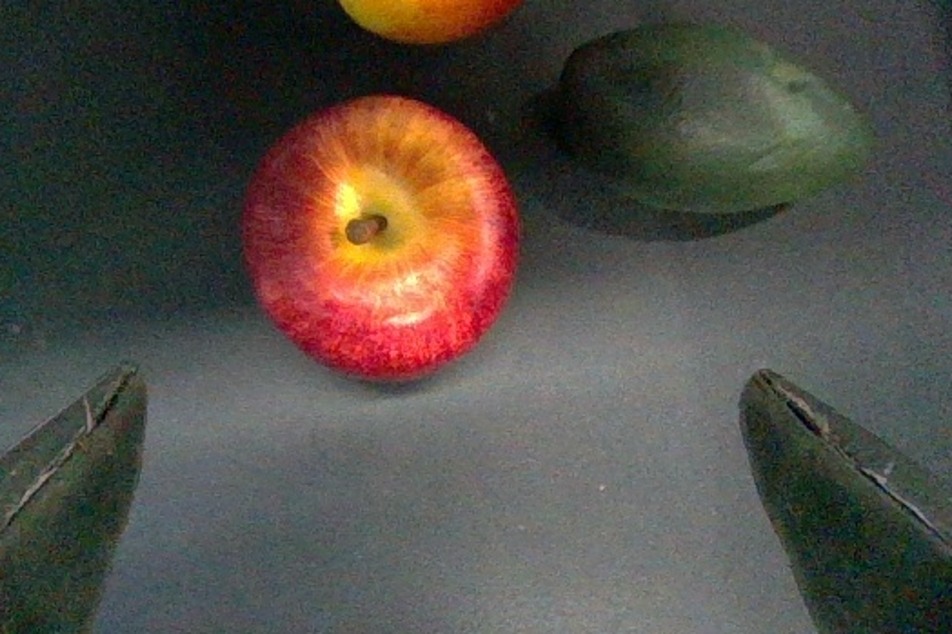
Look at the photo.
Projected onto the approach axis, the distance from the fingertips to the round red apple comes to 82 mm.
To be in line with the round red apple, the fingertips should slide 9 mm to the left.
